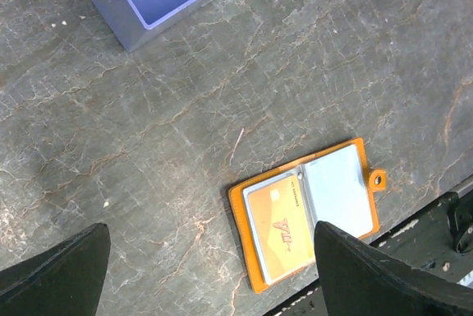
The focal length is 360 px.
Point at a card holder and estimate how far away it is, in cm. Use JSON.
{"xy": [321, 187], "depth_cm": 34.3}
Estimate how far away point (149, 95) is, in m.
0.277
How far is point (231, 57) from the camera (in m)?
0.303
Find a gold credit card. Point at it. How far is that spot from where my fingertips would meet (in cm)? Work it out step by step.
Where the fingertips would meet: pixel (210, 228), depth ≈ 14.9 cm
Gold credit card: pixel (275, 201), depth ≈ 32.0 cm
Ahead = object depth - fingertip depth = 32.0 - 14.9 = 17.1 cm
Right of the fingertips ≈ 5.6 cm
Down from the fingertips ≈ -0.3 cm
Straight-line distance = √(ahead² + right² + down²) = √(17.1² + 5.6² + (-0.3)²) = 18.0 cm
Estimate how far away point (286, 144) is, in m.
0.333
